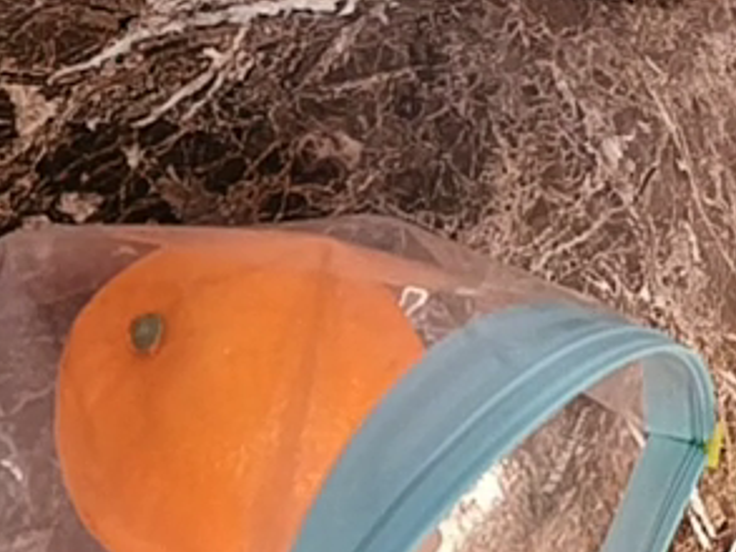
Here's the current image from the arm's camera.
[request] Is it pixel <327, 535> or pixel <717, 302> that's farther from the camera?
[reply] pixel <717, 302>
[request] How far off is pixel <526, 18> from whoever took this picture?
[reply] 29.6 cm
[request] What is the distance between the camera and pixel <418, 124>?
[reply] 26.2 cm
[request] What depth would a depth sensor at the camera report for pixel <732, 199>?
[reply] 33.5 cm
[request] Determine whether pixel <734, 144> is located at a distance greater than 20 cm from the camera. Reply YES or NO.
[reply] YES
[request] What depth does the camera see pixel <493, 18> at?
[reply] 28.9 cm
